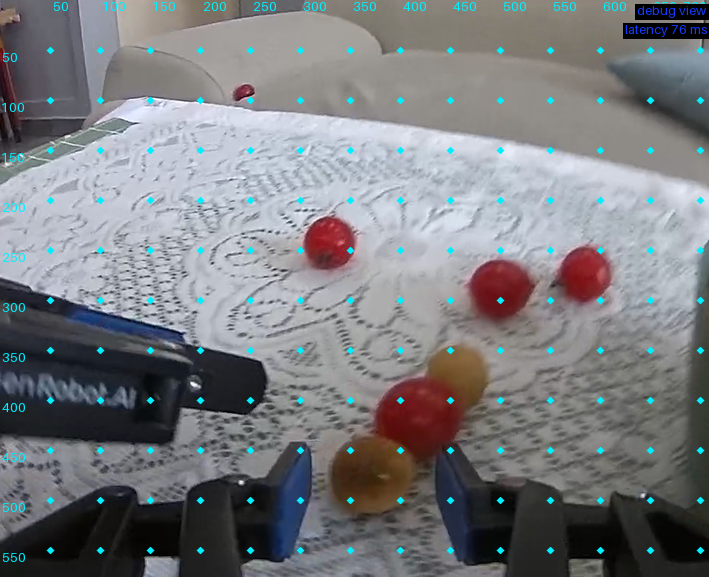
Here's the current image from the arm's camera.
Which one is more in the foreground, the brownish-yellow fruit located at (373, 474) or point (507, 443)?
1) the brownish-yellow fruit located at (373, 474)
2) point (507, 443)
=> 1
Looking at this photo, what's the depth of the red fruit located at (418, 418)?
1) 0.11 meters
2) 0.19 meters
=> 2
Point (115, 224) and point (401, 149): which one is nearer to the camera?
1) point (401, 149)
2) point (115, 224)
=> 2
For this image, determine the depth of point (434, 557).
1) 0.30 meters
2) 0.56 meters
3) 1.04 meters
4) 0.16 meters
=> 4
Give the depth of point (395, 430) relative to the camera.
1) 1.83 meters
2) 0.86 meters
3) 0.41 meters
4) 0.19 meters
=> 4
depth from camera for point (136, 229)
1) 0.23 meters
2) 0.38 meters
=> 2
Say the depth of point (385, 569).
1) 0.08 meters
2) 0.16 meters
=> 2
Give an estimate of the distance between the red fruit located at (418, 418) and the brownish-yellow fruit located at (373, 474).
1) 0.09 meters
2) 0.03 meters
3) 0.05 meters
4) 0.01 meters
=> 2
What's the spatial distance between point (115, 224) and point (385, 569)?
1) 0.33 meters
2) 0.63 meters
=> 1
